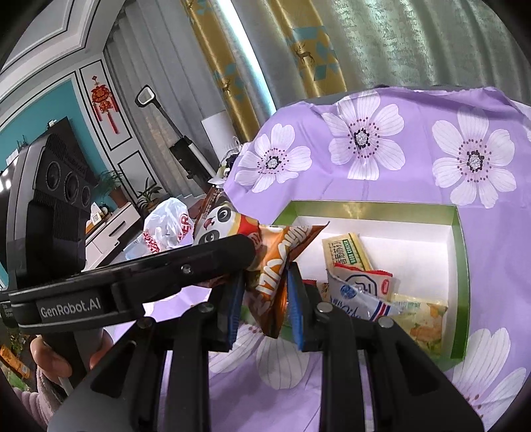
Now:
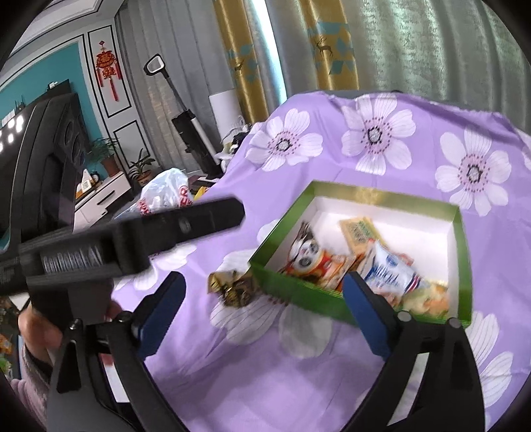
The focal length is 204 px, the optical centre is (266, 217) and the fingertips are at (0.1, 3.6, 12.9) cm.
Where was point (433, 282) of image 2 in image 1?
[428, 302]
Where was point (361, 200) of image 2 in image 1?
[346, 215]
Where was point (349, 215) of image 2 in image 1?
[334, 232]
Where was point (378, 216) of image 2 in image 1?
[366, 230]
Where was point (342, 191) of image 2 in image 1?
[326, 207]
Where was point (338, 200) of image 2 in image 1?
[322, 218]
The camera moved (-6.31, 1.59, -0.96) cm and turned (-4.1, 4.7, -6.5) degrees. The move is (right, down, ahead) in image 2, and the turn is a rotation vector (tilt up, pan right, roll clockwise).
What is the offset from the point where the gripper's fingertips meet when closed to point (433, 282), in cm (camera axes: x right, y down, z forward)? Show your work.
Same point in image 1: (428, 302)
Lens distortion: too large to triangulate
Depth by eye ≈ 19.1 cm
Right of the camera ≈ 22.1 cm
Down from the camera ≈ 8.6 cm
Offset = (right, down, depth) − fingertips = (22.1, 8.6, 19.1) − (0.1, 3.6, 12.9) = (22.0, 5.0, 6.2) cm
Between the fingers? no
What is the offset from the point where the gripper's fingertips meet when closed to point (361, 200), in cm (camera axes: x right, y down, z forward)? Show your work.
Same point in image 1: (346, 215)
Lens distortion: too large to triangulate
Depth by eye ≈ 31.6 cm
Right of the camera ≈ 15.9 cm
Down from the camera ≈ -2.8 cm
Offset = (right, down, depth) − fingertips = (15.9, -2.8, 31.6) − (0.1, 3.6, 12.9) = (15.8, -6.4, 18.7) cm
Between the fingers? no
